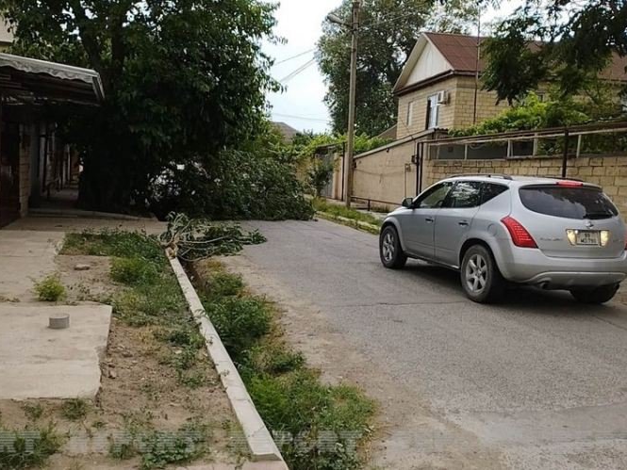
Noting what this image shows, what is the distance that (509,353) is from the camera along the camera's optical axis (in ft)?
20.1

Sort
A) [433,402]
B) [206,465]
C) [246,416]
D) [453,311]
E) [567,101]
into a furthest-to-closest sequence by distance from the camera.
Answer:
[567,101] > [453,311] > [433,402] > [246,416] > [206,465]

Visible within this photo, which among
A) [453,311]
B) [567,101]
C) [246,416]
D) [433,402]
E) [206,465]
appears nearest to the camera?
[206,465]

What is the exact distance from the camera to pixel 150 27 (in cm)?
1545

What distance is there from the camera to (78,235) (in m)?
12.5

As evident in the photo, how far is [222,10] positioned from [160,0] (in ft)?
4.98

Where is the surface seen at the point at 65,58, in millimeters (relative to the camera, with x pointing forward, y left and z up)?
(16920, 6588, 4684)

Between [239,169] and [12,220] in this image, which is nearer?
[12,220]

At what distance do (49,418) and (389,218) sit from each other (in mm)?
7881

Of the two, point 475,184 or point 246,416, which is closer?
point 246,416

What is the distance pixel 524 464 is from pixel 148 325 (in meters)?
3.60

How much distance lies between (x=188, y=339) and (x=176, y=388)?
1141 millimetres

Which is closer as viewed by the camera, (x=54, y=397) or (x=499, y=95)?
(x=54, y=397)

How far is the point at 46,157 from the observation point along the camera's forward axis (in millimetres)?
23119

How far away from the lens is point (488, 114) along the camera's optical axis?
28628 millimetres

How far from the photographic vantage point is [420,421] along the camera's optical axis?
451cm

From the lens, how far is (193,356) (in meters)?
5.10

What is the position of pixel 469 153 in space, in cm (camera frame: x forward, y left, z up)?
(1890, -453, 239)

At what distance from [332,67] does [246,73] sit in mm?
28866

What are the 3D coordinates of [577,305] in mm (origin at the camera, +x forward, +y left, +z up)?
(8495, -3443, -923)

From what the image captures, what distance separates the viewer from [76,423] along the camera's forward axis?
12.1 feet

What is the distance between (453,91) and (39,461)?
2725 cm

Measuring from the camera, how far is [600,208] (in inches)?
317
